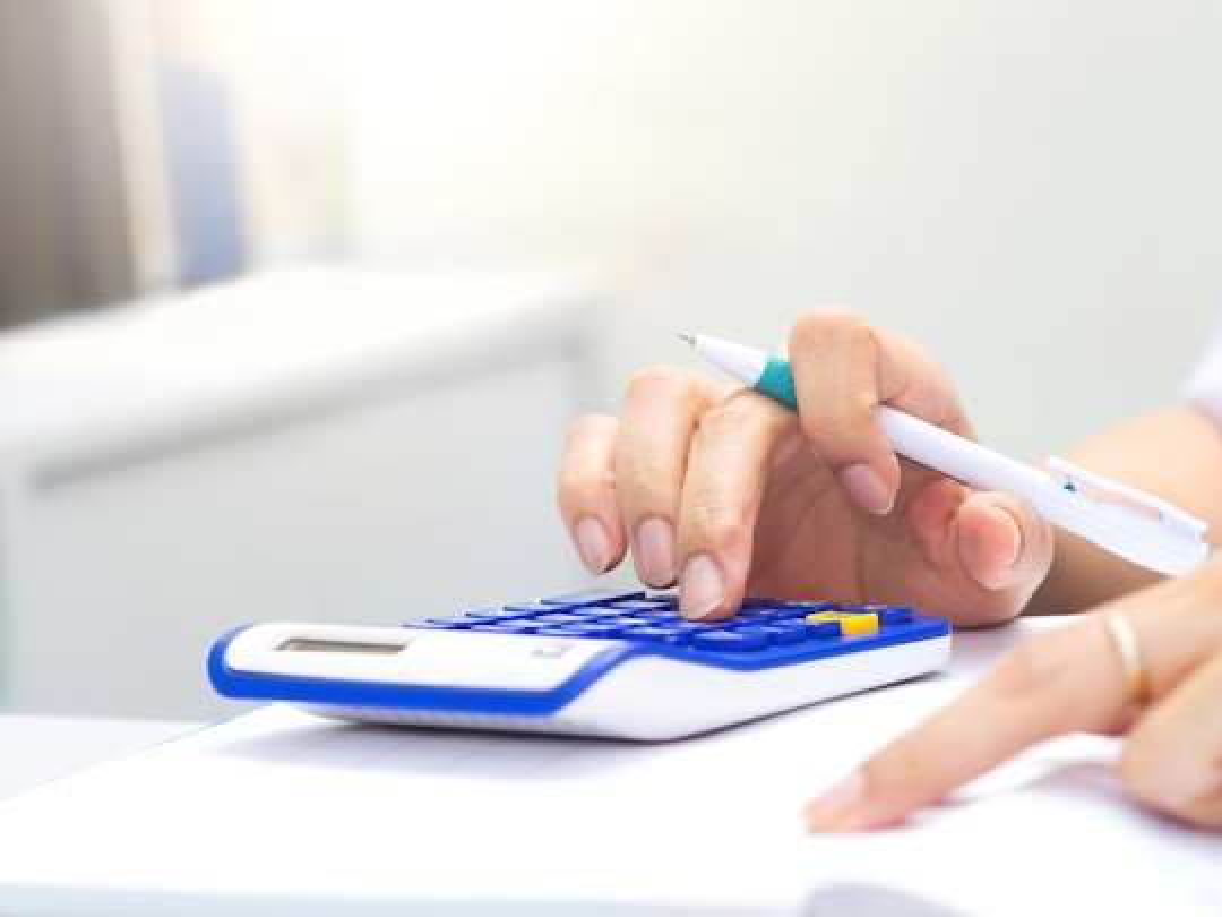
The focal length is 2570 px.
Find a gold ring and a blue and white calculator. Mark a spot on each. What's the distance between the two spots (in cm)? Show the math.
Gold ring: at (1128, 655), depth ≈ 47.0 cm
Blue and white calculator: at (582, 664), depth ≈ 49.4 cm
Gap across the image ≈ 10.1 cm
Depth gap = 49.4 − 47.0 = 2.4 cm
Total distance = √(gap across the image² + depth gap²) = √(10.1² + 2.4²) = 10.4 cm
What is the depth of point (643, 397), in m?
0.646
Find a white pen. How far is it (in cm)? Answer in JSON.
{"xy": [999, 472], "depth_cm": 60.8}
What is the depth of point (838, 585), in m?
0.684
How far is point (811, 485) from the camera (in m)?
0.691
